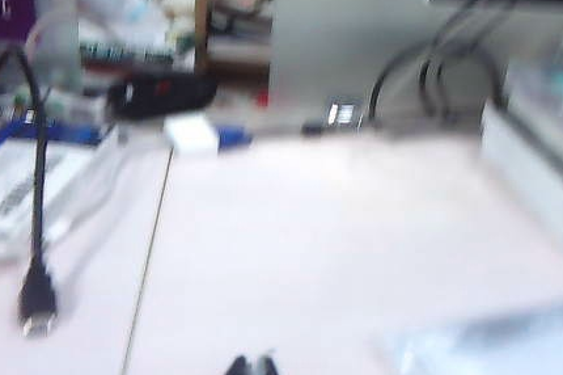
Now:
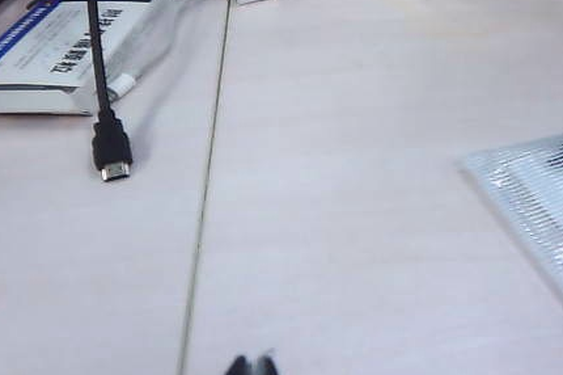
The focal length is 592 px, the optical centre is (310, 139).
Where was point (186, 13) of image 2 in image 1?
[128, 161]
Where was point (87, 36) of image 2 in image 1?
[27, 181]
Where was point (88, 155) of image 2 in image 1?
[12, 305]
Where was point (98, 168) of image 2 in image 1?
[22, 320]
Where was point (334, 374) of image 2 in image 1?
out of view
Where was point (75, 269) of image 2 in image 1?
out of view
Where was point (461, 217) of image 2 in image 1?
out of view
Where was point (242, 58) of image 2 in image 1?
[179, 213]
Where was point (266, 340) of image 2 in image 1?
out of view
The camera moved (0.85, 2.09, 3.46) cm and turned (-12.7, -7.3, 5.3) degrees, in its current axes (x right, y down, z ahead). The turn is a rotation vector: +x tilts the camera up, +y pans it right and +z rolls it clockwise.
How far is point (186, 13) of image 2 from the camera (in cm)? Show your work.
Match in image 1: (128, 161)
Lens distortion: small
Without the rotation = (128, 161) rotated by (12.7, 7.3, -5.3) degrees = (203, 43)
Parallax in y = 43 - 13 = 30 px
Pixels from centre = 43 - 139 = -96 px
Depth = (focal length * move down - pixels from centre * move ahead) / parallax = (592 * 2.09 - (-96) * 3.46) / 30 = (1237.28 - (-332.16)) / 30 = 1569.44 / 30 = 52.3 cm
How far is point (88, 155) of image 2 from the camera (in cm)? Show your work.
Match in image 1: (12, 305)
Lens distortion: small
Without the rotation = (12, 305) rotated by (12.7, 7.3, -5.3) degrees = (120, 186)
Parallax in x = 120 - 88 = 32 px
Pixels from centre = 120 - 310 = -190 px
Depth = (focal length * move right - pixels from centre * move ahead) / parallax = (592 * 0.85 - (-190) * 3.46) / 32 = (503.2 - (-657.4)) / 32 = 1160.6 / 32 = 36.3 cm
